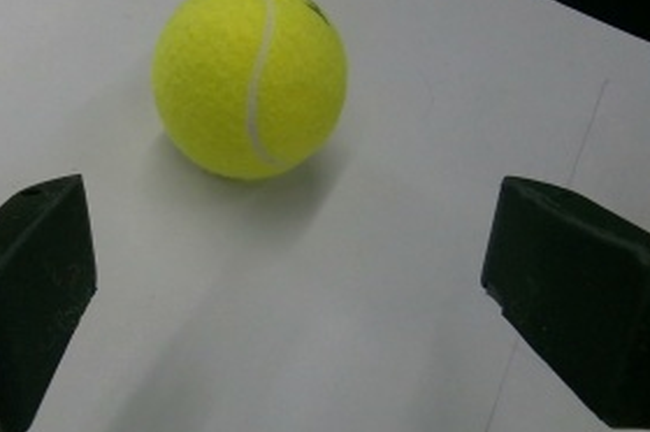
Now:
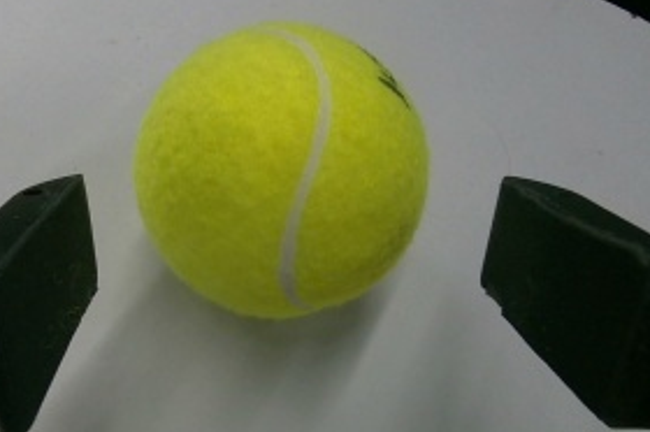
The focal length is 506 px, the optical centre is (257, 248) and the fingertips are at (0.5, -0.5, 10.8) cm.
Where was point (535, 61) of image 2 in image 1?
[456, 29]
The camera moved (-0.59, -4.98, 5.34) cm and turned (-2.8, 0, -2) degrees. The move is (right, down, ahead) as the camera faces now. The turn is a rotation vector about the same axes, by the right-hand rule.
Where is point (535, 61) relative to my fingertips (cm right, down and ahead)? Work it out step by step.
In image 1: (456, 29)
Lens distortion: small
With the camera's turn undone = (456, 29) rotated by (2.8, 0, 2) degrees = (469, 6)
Disparity in x = 469 - 535 = -66 px
Pixels from centre = 469 - 257 = 212 px
Depth = (focal length * move right - pixels from centre * move ahead) / disparity = (506 * (-0.59) - 212 * 5.34) / (-66) = (-298.54 - 1132.08) / (-66) = -1430.62 / (-66) = 21.7 cm
Right of the camera = (x - centre x) * depth / focal length = (535 - 257) * 21.7 / 506 = 11.9 cm
Down from the camera = (y - centre y) * depth / focal length = (61 - 248) * 21.7 / 506 = -8.0 cm
From the fingertips = (right, down, depth) - fingertips = (11.9, -8.0, 21.7) - (0.5, -0.5, 10.8) = (11.4, -7.5, 10.9) cm
Would the fingertips close on that exact spot? no
